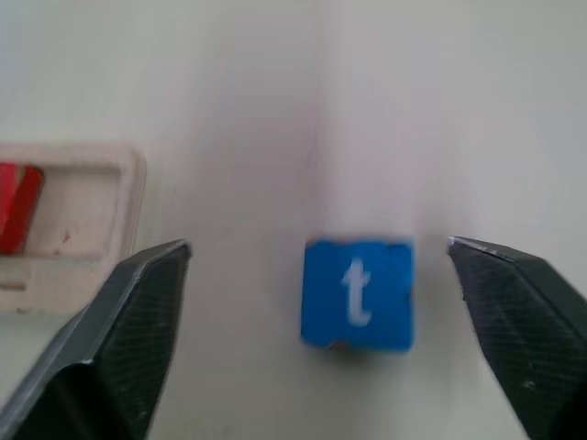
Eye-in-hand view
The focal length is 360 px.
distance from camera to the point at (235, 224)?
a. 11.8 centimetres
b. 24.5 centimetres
a.
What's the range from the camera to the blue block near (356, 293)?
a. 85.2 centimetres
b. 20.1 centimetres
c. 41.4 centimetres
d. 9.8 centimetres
d.
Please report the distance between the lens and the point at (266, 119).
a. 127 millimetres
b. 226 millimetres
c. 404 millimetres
a.
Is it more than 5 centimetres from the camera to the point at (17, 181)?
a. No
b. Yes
b.
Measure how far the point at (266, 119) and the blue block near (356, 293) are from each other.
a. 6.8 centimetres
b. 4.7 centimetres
a.
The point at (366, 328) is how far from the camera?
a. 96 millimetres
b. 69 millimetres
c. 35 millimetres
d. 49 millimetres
a.
